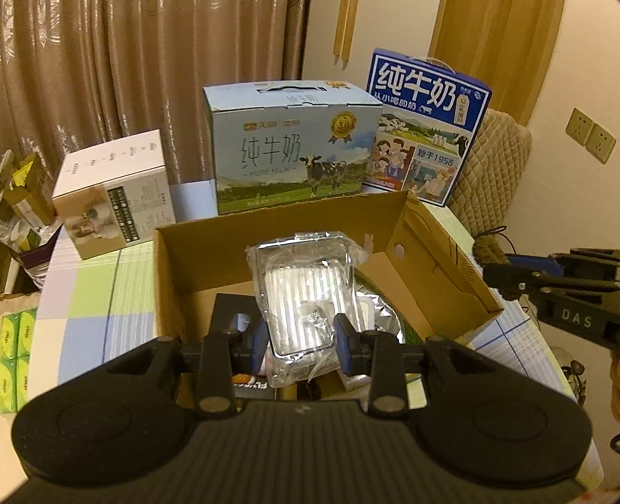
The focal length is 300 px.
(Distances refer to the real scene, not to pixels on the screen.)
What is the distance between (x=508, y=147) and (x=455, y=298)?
2.045 ft

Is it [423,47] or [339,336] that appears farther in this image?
[423,47]

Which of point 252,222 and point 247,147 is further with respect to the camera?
point 247,147

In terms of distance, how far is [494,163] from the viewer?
0.699 meters

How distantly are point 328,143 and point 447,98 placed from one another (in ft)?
0.769

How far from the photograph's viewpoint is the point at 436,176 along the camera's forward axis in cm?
54.8

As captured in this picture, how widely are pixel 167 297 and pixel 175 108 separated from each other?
1182mm

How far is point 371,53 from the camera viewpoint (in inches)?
25.76

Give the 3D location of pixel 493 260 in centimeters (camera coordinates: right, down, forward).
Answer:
(13.9, 0.7, 19.5)

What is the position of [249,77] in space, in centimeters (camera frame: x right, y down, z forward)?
(-25.7, -75.2, 111.0)

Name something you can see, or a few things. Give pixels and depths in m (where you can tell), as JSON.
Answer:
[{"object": "clear crinkly plastic packet", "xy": [307, 297]}, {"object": "open brown cardboard box", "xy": [199, 253], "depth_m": 0.331}]

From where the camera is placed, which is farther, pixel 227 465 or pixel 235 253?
pixel 235 253

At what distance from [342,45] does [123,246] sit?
0.814 metres

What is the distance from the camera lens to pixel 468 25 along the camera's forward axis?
0.432 meters

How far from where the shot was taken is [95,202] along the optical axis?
33.2 centimetres

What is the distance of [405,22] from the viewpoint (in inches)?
19.86

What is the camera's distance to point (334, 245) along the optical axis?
179 mm

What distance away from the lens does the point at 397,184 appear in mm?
585
